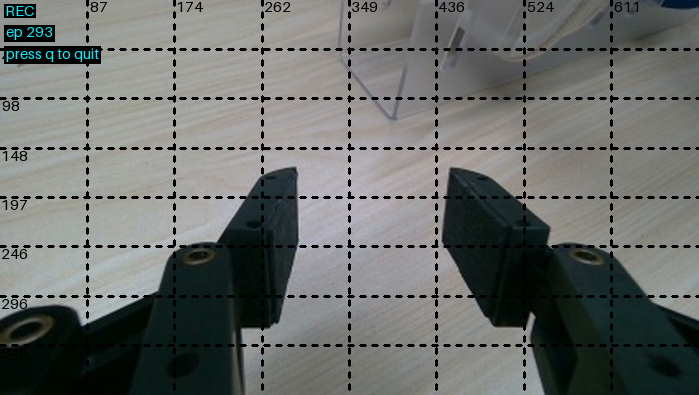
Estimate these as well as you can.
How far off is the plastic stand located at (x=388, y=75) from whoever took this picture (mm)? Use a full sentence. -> The image puts the plastic stand located at (x=388, y=75) at a depth of 223 mm.
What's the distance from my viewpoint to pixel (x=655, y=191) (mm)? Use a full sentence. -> Seen from the camera, pixel (x=655, y=191) lies at a depth of 190 mm.
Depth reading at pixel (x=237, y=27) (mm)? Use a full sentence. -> The image puts pixel (x=237, y=27) at a depth of 242 mm.
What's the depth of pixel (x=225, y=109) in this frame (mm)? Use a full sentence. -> Pixel (x=225, y=109) lies at roughly 197 mm from the camera.
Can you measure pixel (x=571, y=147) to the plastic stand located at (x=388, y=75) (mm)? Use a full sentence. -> The actual distance between pixel (x=571, y=147) and the plastic stand located at (x=388, y=75) is close to 115 mm.
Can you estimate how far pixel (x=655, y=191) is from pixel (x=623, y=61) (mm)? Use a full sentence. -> From pixel (x=623, y=61) to pixel (x=655, y=191) it is 124 mm.
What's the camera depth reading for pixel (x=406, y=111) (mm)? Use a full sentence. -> Looking through the camera, pixel (x=406, y=111) is about 200 mm away.
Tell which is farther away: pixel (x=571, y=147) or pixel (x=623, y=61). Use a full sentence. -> For pixel (x=571, y=147) versus pixel (x=623, y=61), the deeper object is pixel (x=623, y=61).
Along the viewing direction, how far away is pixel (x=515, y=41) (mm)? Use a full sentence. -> The camera sees pixel (x=515, y=41) at a depth of 188 mm.
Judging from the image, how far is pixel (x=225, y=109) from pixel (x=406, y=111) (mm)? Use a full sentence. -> Going straight from pixel (x=225, y=109) to pixel (x=406, y=111) covers 101 mm.
